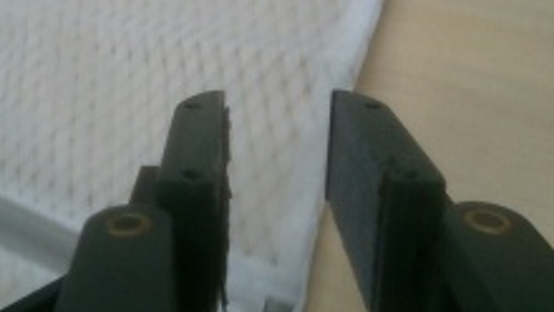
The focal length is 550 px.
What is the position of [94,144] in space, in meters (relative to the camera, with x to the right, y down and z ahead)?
(-0.064, -0.004, 0.186)

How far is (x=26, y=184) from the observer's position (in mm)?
188

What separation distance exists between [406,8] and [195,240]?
124 mm

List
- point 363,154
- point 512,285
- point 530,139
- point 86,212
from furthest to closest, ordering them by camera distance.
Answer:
point 86,212 → point 530,139 → point 363,154 → point 512,285

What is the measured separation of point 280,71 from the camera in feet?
0.582

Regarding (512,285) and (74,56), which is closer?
(512,285)

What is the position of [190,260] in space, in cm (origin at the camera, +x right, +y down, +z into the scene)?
(-1.2, 1.5, 7.8)

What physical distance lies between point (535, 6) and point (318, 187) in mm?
83

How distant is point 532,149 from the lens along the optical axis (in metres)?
0.158

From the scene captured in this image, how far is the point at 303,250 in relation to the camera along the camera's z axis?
6.48 inches

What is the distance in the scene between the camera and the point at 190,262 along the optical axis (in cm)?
7.8

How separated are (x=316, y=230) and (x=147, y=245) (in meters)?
0.103

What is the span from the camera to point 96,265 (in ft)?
0.206

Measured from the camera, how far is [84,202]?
0.599 ft

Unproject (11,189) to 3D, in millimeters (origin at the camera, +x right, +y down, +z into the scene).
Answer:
(-95, 12, 189)

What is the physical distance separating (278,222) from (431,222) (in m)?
0.094

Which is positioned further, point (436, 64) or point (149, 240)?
point (436, 64)

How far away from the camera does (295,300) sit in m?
0.163

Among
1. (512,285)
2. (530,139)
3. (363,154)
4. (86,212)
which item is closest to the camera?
(512,285)

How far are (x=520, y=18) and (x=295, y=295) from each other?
0.104 m

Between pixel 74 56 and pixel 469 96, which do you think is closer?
pixel 469 96

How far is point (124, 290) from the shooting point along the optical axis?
0.059 metres
